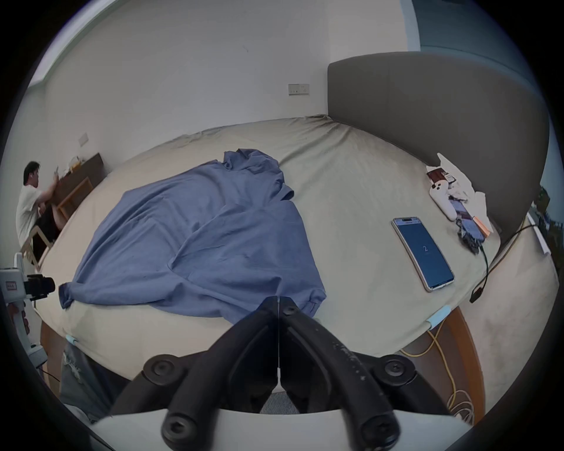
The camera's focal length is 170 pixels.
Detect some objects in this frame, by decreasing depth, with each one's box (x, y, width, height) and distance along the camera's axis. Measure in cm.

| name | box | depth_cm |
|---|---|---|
| white wall socket | [288, 84, 21, 11] | 105.5 |
| blue cloth | [59, 149, 267, 174] | 24.5 |

